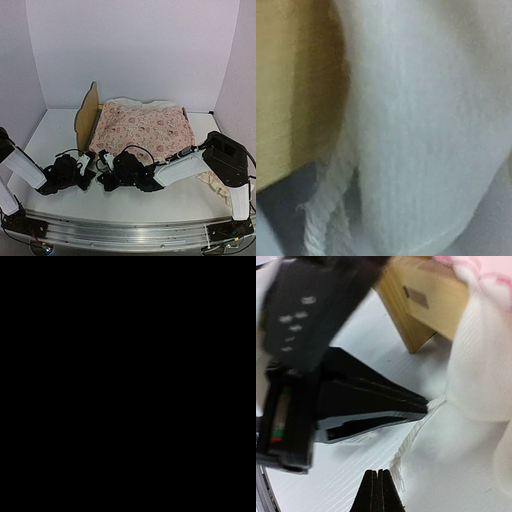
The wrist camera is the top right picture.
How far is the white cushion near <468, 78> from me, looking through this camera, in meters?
0.053 m
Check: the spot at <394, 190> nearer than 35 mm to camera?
no
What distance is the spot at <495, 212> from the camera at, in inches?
5.2 in
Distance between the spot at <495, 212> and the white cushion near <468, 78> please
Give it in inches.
3.6 in
